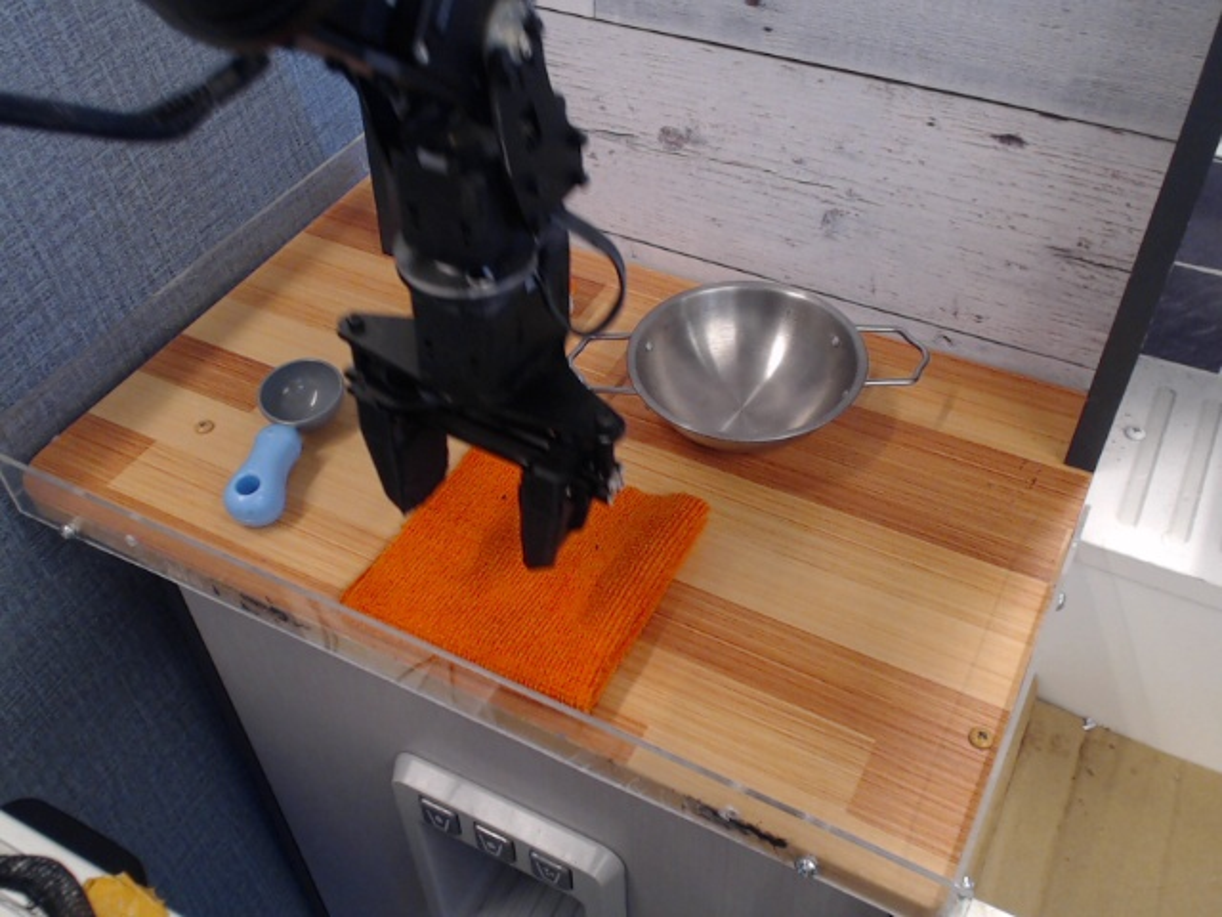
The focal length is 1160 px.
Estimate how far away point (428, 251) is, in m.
0.319
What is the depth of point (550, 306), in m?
0.357
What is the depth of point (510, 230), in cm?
31.8
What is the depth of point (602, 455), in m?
0.352
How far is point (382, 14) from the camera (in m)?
0.243
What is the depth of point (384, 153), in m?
0.310
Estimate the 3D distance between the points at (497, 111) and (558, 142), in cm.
3.5
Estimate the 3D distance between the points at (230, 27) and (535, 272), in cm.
13.8
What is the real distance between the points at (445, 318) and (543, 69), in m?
0.078
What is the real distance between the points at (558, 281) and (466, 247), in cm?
5.0
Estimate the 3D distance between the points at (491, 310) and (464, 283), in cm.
1.3
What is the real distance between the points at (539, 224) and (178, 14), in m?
0.118
